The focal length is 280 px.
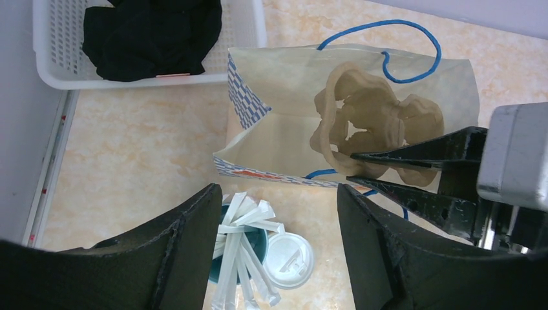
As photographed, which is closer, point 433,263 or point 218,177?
point 433,263

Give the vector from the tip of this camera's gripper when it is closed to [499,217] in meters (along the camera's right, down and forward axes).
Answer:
(0.130, 0.018, 0.014)

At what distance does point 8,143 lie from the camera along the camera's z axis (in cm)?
45.1

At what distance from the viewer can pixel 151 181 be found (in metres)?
0.509

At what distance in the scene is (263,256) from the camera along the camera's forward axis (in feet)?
1.204

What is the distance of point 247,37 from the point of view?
1.694ft

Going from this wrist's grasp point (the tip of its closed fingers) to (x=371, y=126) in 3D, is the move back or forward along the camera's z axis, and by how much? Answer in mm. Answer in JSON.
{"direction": "forward", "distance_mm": 123}

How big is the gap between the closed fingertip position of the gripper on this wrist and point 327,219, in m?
0.424

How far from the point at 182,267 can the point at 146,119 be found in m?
0.501

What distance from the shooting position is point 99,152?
0.504 meters

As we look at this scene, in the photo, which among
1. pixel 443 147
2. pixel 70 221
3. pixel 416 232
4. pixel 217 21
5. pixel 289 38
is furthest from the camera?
pixel 289 38

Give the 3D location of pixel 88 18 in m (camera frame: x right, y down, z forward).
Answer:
(-0.324, -0.234, 0.471)

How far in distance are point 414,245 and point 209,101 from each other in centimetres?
52.8

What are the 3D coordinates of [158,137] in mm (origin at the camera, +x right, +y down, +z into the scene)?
(-227, -33, 525)

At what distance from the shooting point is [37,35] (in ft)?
1.375

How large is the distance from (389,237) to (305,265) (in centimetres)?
42.6

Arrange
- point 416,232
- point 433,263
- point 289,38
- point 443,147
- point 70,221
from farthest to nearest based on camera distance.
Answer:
point 289,38 → point 70,221 → point 443,147 → point 416,232 → point 433,263

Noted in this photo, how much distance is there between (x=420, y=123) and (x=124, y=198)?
48.5 cm

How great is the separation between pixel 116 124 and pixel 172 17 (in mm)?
219

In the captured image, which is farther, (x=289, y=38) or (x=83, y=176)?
(x=289, y=38)

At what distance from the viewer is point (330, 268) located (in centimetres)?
53.2

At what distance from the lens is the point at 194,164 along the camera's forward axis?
20.71 inches

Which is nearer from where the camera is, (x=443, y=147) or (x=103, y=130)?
(x=443, y=147)

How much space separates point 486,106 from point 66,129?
89.5cm

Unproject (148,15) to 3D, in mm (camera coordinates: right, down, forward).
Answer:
(-197, -212, 420)

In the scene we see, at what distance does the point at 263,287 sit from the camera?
32.4 centimetres

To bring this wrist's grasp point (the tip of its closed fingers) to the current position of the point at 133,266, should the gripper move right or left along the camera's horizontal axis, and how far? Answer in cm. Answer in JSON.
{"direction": "left", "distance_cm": 3.1}
